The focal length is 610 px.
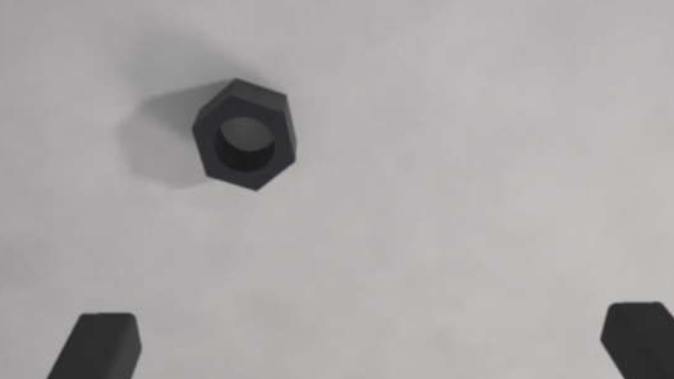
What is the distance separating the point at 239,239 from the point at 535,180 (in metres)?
0.095

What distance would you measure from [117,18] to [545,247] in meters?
0.149

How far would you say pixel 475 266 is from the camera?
20.7cm

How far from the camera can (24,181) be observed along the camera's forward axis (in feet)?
0.610

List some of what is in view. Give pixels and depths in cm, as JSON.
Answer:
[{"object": "nut", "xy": [235, 158], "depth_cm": 17.7}]

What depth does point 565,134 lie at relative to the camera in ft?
0.602

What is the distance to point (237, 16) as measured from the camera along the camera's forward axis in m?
0.164

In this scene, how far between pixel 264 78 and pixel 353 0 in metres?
0.032

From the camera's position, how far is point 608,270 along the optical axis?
0.209 metres

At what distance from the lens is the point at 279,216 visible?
19.5 centimetres

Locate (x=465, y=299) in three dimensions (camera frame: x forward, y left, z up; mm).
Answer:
(214, -45, -38)

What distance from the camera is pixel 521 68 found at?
0.173 meters

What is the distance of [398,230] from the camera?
0.199 m

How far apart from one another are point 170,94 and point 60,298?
87 mm

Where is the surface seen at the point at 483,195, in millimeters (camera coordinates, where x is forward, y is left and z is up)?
(193, -46, -2)
